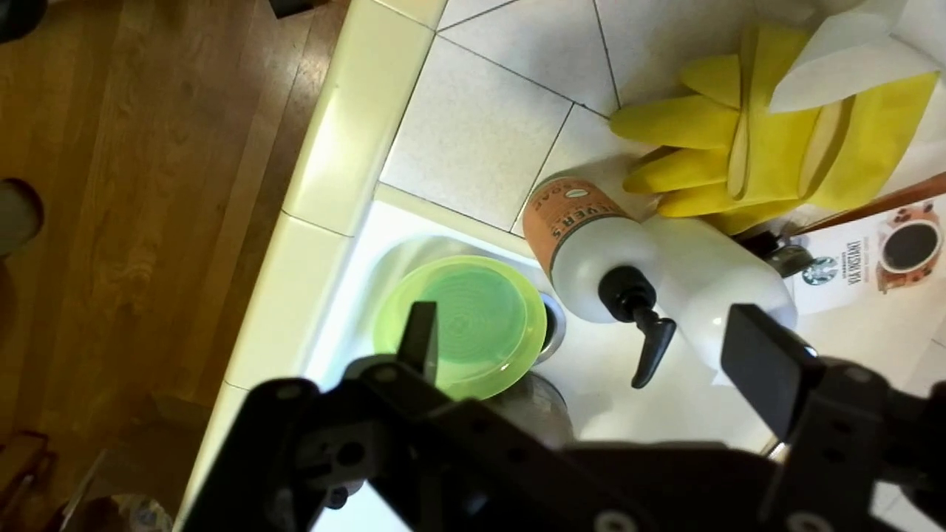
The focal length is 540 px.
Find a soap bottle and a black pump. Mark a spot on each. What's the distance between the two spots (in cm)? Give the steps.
Soap bottle: pixel (593, 246), depth ≈ 30.6 cm
Black pump: pixel (625, 289), depth ≈ 29.0 cm
Gap in the image plane ≈ 2.7 cm
Depth gap = 30.6 - 29.0 = 1.6 cm
Distance = √(gap in the image plane² + depth gap²) = √(2.7² + 1.6²) = 3.1 cm
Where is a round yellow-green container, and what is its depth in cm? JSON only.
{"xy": [491, 309], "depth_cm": 58.6}
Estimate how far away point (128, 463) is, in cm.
135.4
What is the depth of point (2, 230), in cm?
115.8
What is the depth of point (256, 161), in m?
1.234
